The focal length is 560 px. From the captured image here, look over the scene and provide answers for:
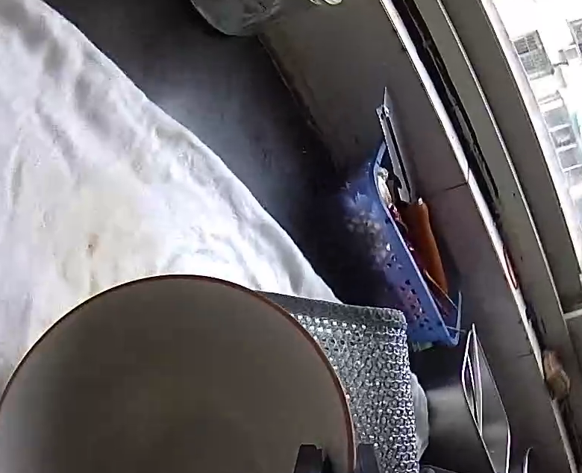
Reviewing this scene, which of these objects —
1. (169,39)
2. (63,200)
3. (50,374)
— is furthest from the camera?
(169,39)

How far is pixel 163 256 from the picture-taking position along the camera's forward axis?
26.4 cm

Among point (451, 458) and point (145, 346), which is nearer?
point (145, 346)

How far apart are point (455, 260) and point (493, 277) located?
0.138ft

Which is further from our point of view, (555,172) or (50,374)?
(555,172)

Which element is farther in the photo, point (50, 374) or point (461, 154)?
point (461, 154)

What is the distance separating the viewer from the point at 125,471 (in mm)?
155

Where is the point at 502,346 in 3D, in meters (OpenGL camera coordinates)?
(0.219, -0.110, -0.542)

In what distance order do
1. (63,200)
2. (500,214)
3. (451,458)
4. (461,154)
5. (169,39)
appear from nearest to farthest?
1. (63,200)
2. (169,39)
3. (451,458)
4. (461,154)
5. (500,214)

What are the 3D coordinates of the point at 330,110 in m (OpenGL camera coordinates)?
(0.033, 0.109, -0.476)

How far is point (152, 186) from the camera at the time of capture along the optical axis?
27.2cm

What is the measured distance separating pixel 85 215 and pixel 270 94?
23.6 cm

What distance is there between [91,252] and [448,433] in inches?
13.27

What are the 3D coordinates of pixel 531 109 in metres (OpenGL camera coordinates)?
(0.246, 0.140, -0.535)

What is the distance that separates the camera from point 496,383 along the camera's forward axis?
0.56 metres

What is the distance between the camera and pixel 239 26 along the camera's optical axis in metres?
0.39

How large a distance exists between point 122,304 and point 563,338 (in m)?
0.56

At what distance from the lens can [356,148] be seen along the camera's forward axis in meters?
0.48

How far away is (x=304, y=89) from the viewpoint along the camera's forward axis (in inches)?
18.56

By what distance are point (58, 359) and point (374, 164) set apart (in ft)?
0.97

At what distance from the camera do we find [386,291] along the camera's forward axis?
0.43 metres

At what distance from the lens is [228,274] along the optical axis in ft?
0.99
